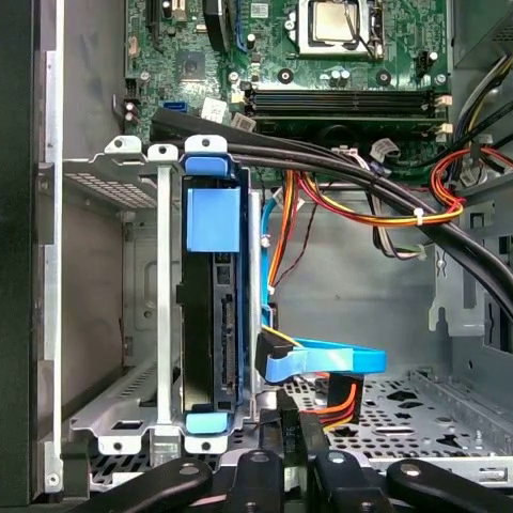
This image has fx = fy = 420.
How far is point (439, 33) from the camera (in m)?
0.323
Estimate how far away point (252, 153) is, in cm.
24.6
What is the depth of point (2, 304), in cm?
15.5
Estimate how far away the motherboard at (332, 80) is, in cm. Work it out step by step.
True size ~ 24.2 cm
Endpoints: (126, 80), (448, 80)
Size in the image = 448 - 126 = 322 px
Depth = focal length * true size / size in the image = 420 * 24.2 / 322 = 31.6 cm
